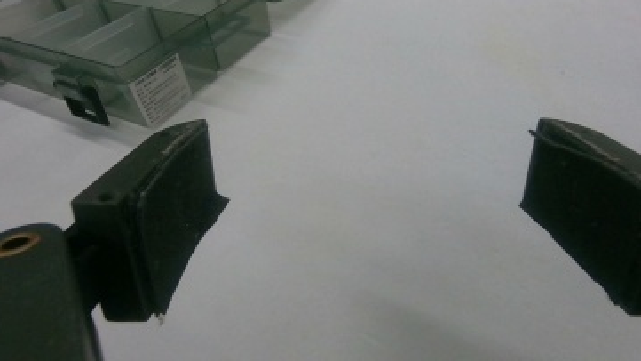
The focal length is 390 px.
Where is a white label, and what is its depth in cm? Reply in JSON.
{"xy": [160, 89], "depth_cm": 21.3}
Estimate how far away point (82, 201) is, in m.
0.064
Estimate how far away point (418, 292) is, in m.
0.142
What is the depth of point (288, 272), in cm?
15.1
